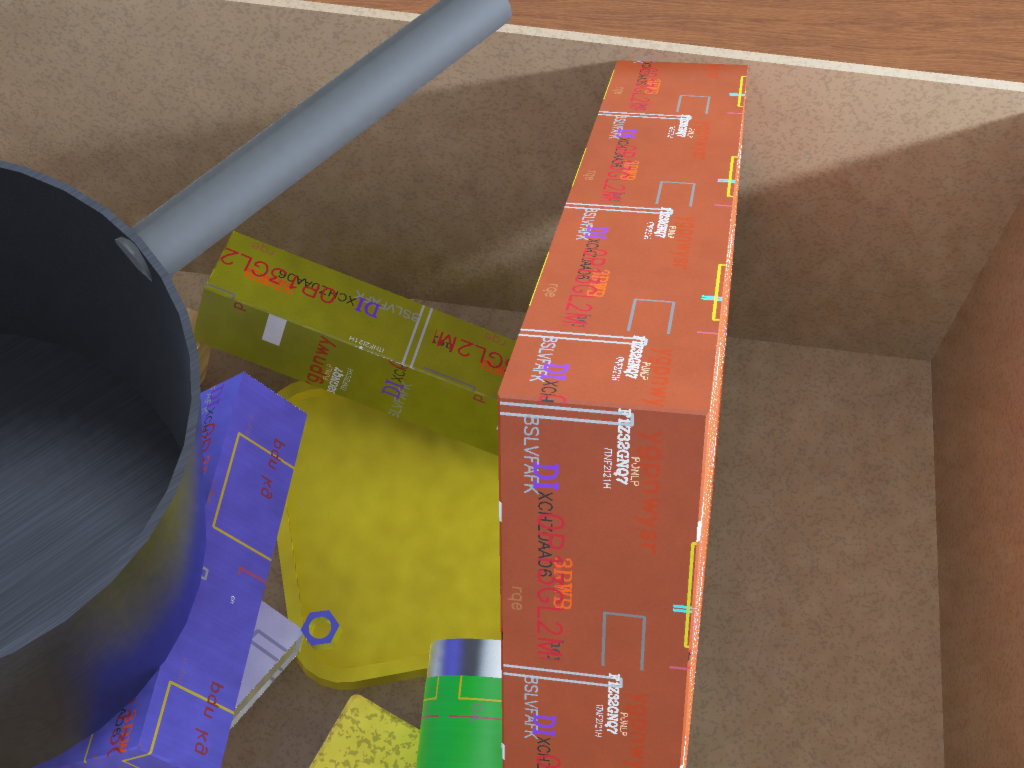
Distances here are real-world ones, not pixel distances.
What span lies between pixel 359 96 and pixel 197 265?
30.7 centimetres

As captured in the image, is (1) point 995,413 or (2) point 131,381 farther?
(1) point 995,413

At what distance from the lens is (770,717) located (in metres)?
0.693

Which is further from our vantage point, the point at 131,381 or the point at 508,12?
the point at 131,381

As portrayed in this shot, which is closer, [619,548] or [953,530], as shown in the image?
[619,548]

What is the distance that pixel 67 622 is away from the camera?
430mm

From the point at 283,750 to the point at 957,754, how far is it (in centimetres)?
31.5

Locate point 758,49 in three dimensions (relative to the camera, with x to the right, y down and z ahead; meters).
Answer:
(0.301, -0.408, 1.750)

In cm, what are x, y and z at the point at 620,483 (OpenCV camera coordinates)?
(3.0, 2.7, 39.0)

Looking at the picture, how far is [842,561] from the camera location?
2.415 feet

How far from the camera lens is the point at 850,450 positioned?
76.9 cm

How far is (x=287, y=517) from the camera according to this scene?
0.725m

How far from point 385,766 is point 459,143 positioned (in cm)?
29.0

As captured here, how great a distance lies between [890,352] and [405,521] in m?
0.286

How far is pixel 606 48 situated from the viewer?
621 millimetres

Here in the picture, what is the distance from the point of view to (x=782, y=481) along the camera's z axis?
758 mm

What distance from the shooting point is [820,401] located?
30.86 inches

